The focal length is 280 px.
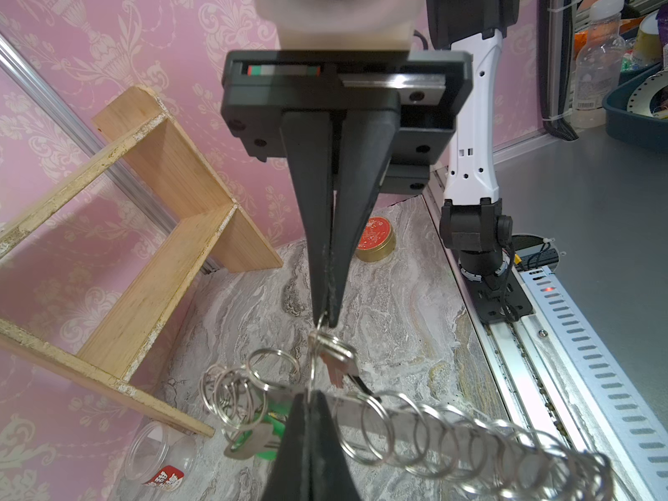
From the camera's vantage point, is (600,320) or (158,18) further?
(158,18)

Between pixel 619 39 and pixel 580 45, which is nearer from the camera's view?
pixel 619 39

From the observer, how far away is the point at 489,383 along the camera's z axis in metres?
0.402

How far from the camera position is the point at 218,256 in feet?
2.618

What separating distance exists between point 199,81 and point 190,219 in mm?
297

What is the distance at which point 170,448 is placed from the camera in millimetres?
468

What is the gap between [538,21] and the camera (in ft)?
1.796

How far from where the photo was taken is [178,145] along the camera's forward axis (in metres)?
0.537

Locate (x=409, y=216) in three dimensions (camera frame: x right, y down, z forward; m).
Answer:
(0.174, -0.075, 0.678)

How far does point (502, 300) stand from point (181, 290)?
1.738ft

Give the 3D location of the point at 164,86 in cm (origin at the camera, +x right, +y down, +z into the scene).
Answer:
(-38.8, -35.0, 60.3)

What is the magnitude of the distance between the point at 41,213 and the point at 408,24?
1.497 feet

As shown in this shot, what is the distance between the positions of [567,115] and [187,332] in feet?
3.351

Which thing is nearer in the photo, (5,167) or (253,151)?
(253,151)

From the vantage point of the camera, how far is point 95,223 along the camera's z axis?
64.6 centimetres

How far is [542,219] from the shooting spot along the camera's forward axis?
52.9 cm

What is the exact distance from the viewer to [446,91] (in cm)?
11.9
